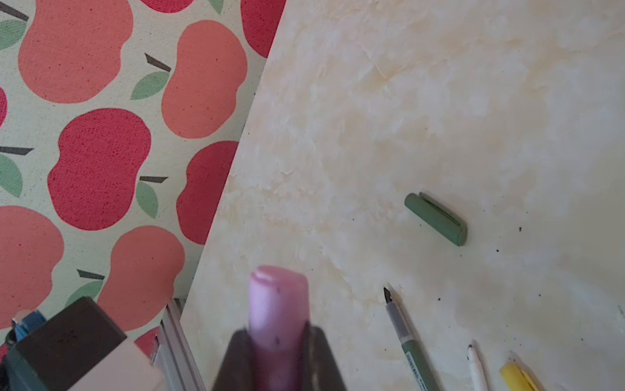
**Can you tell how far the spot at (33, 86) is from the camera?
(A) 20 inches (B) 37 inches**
(A)

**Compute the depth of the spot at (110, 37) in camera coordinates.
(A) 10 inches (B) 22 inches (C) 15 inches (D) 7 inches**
(B)

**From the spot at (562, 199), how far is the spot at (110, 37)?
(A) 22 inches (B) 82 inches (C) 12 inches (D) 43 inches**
(A)

